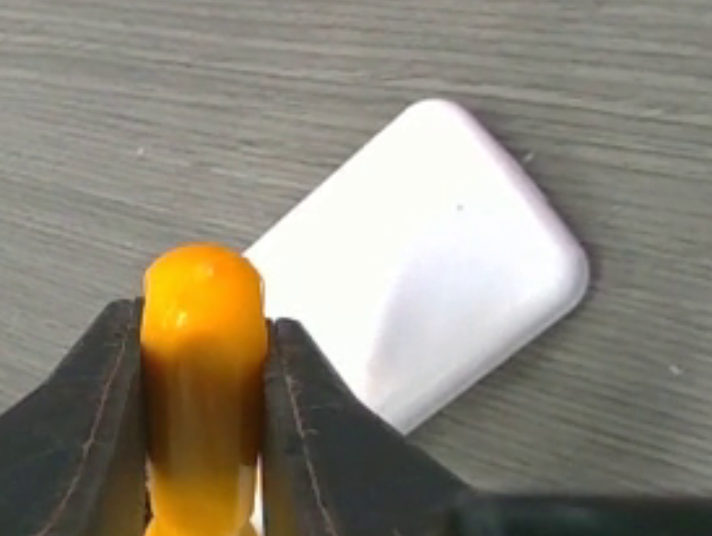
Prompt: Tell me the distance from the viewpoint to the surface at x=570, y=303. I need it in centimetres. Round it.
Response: Approx. 21cm.

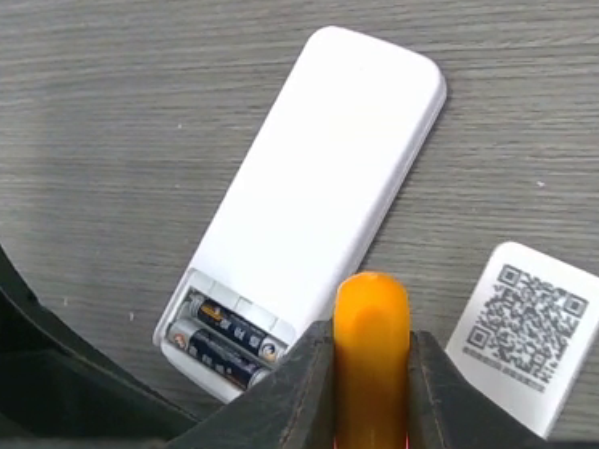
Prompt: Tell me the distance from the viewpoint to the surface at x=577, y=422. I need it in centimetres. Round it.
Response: Approx. 17cm.

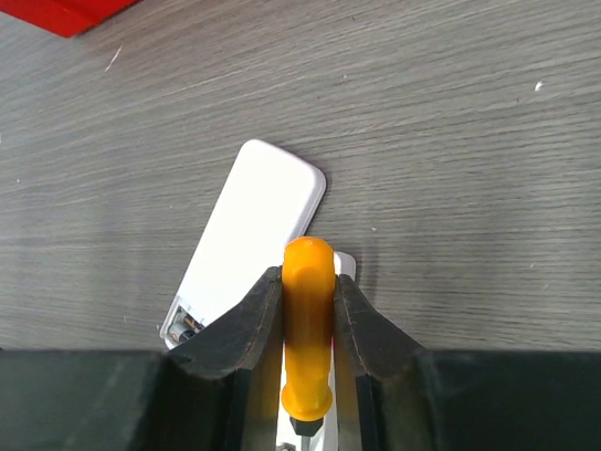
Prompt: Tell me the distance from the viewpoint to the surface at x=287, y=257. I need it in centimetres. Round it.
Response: Approx. 13cm.

